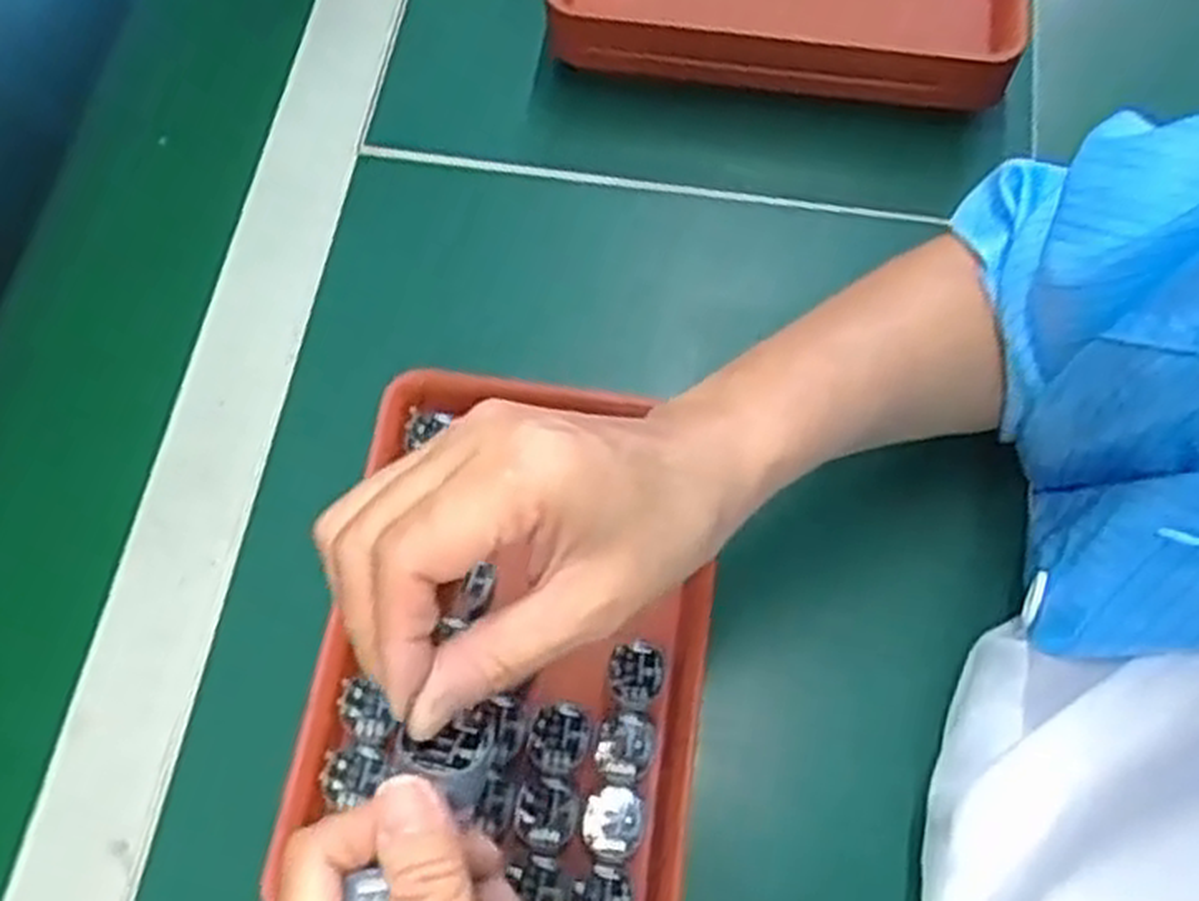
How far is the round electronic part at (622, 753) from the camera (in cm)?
43.6
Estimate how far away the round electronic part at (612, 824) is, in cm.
42.6
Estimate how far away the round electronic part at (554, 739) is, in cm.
43.7
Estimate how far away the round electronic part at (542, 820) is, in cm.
42.5
